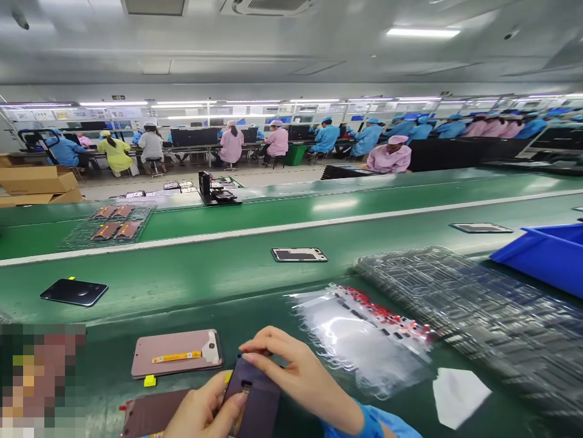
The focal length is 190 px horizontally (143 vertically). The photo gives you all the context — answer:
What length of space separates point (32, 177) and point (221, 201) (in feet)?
6.45

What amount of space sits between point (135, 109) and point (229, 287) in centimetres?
448.8

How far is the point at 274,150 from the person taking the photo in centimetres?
480.5

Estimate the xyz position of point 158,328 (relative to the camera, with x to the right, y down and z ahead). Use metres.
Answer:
(-0.259, 0.310, 0.327)

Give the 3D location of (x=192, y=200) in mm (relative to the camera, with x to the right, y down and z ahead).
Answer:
(-530, -147, 994)

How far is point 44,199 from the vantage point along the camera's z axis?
3.293ft

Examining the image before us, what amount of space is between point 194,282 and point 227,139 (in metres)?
4.16

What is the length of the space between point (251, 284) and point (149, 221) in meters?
0.56

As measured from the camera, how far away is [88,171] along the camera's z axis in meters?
3.13

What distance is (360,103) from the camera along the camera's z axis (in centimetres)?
555.0

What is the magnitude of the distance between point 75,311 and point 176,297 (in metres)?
0.25

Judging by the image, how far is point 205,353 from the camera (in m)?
0.32

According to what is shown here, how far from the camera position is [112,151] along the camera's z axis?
8.658 feet

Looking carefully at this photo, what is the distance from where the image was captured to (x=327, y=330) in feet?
1.52

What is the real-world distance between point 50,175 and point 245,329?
232.0 centimetres

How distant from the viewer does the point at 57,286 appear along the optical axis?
31.1 centimetres

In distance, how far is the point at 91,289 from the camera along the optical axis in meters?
0.34

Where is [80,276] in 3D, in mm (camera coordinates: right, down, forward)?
(-576, 226, 363)
